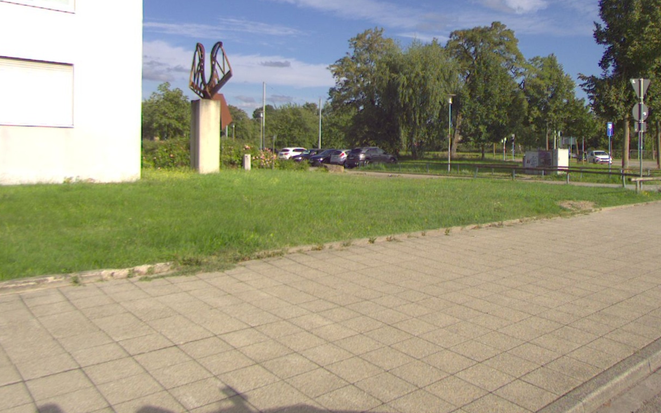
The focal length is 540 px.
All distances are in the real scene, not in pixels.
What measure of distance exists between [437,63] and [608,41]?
57.8ft

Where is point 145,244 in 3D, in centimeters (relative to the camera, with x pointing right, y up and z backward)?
(-216, -41, -663)

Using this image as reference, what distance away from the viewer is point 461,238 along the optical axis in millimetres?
7987

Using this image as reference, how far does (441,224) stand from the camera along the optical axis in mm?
8704

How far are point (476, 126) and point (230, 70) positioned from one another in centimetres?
3125

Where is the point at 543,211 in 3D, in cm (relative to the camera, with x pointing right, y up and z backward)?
(431, -11, -1061)

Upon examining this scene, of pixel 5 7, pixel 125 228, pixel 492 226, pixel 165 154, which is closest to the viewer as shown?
pixel 125 228

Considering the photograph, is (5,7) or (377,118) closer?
(5,7)

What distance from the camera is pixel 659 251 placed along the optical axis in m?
7.31

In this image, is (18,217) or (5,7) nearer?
(18,217)

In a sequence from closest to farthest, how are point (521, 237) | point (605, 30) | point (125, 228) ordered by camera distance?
point (125, 228) → point (521, 237) → point (605, 30)

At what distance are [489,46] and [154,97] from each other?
30.8 m

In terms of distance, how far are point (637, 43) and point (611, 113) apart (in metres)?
3.60

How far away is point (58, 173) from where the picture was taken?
44.5ft

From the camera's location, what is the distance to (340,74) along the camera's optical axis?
53842mm

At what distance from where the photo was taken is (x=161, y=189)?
40.0ft

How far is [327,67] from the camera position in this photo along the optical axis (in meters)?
55.4

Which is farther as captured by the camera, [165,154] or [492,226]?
[165,154]

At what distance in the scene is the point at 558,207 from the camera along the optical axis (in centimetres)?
1100

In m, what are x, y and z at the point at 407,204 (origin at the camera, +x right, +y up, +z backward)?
(1.56, 0.05, -10.73)

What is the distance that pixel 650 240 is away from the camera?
322 inches

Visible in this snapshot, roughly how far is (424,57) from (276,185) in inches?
1347

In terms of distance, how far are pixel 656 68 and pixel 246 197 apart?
2444 centimetres
